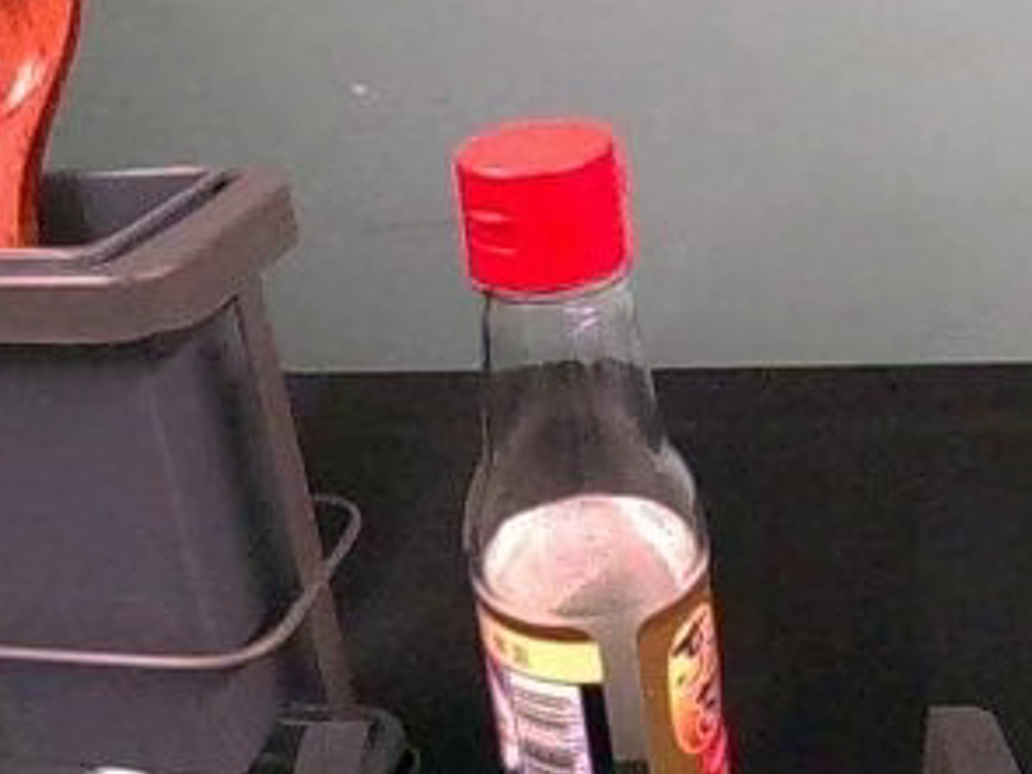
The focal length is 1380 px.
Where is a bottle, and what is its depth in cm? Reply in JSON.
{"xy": [582, 530], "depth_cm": 25.2}
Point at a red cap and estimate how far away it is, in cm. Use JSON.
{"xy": [536, 180], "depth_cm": 23.5}
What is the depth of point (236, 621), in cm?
27.7
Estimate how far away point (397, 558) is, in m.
0.44
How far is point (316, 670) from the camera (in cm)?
28.8
